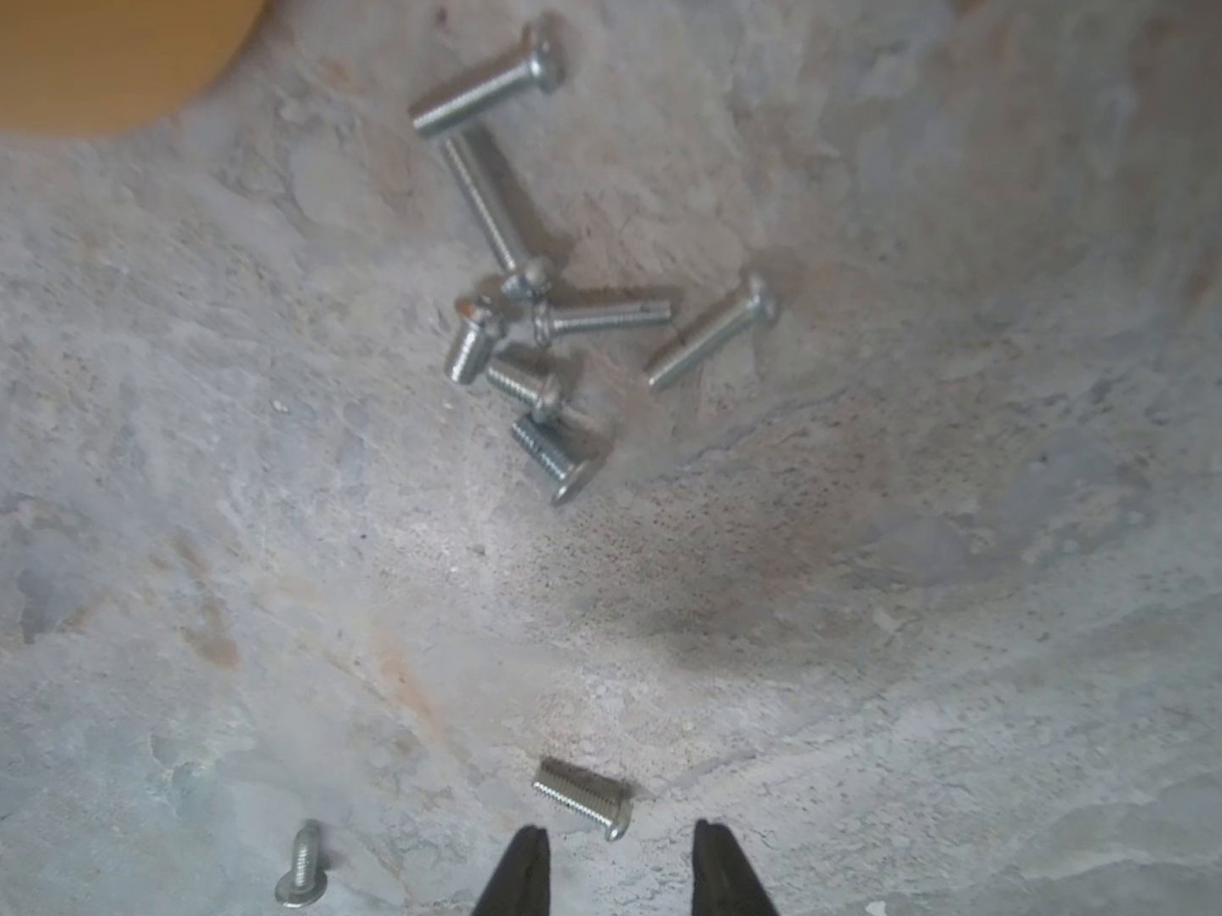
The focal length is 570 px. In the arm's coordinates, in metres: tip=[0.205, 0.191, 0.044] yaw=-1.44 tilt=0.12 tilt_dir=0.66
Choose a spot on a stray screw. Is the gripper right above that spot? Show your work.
Stray screw: pixel (302, 885)
Where the gripper would land: (635, 707)
Offset right in the image ~ -0.084 m
Offset up in the image ~ -0.051 m
Image right, in the arm's axes = (cos(yaw), sin(yaw)) = (cos(-1.44), sin(-1.44)) = (0.130, -0.991)
Image up, in the arm's axes = (-sin(yaw), cos(yaw)) = (0.991, 0.130)
Move = offset right * image right + offset up * image up = -0.084 * (0.130, -0.991) + (-0.051) * (0.991, 0.130) = (-0.061, 0.077) m
New position = tip + move = (0.205, 0.191) + (-0.061, 0.077) = (0.144, 0.268) m
Distance to move = sqrt((-0.061)**2 + 0.077**2) = 0.098 m
Lined up (within 0.02 m)? 0.098 >= 0.02, so no
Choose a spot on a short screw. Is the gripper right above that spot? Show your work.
Short screw: pixel (603, 804)
Where the gripper would land: (635, 707)
Offset right in the image ~ -0.007 m
Offset up in the image ~ -0.022 m
Image right, in the arm's axes = (cos(yaw), sin(yaw)) = (cos(-1.44), sin(-1.44)) = (0.130, -0.991)
Image up, in the arm's axes = (-sin(yaw), cos(yaw)) = (0.991, 0.130)
Move = offset right * image right + offset up * image up = -0.007 * (0.130, -0.991) + (-0.022) * (0.991, 0.130) = (-0.023, 0.004) m
New position = tip + move = (0.205, 0.191) + (-0.023, 0.004) = (0.182, 0.195) m
Distance to move = sqrt((-0.023)**2 + 0.004**2) = 0.023 m
Lined up (within 0.02 m)? 0.023 >= 0.02, so no
